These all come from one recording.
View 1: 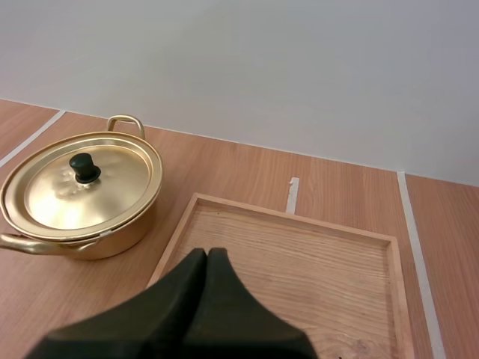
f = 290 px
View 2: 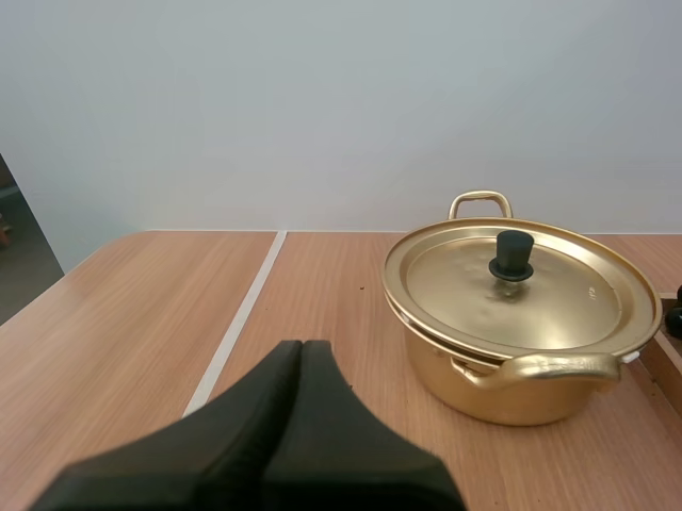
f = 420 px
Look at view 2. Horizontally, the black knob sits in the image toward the right.
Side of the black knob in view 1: left.
